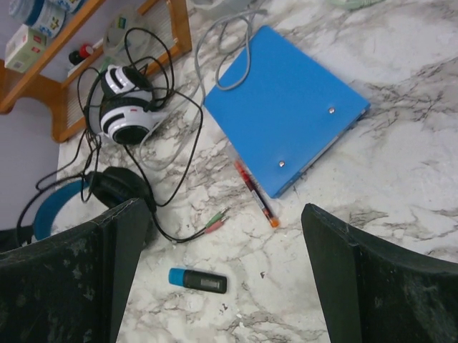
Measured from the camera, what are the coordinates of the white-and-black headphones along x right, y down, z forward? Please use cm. [-17.8, -10.1, 48.1]
